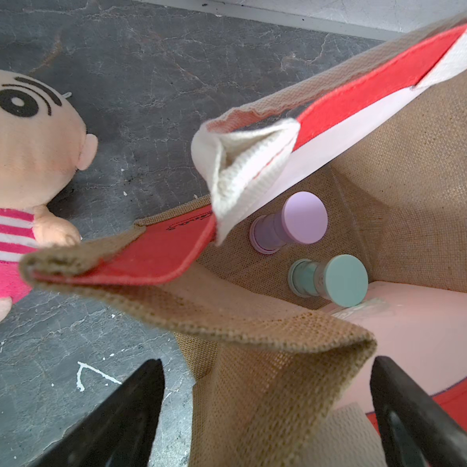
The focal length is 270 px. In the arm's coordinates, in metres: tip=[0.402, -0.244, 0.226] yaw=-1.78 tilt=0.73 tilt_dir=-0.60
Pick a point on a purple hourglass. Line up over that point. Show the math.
Purple hourglass: at (299, 217)
Spot straight below the gripper: (206, 313)
Error right in the picture ≈ 0.062 m
Error up in the picture ≈ 0.081 m
Picture right, in the arm's axes = (cos(yaw), sin(yaw)) = (cos(-1.78), sin(-1.78)) = (-0.208, -0.978)
Picture up, in the arm's axes = (-sin(yaw), cos(yaw)) = (0.978, -0.208)
Move = error right × picture right + error up × picture up = 0.062 × (-0.208, -0.978) + 0.081 × (0.978, -0.208) = (0.066, -0.077) m
Target = tip + move = (0.402, -0.244) + (0.066, -0.077) = (0.468, -0.321) m
Length of the move = √(0.066² + (-0.077)²) = 0.101 m
Lined up before the move (within 0.02 m)? 0.101 ≥ 0.02, so no
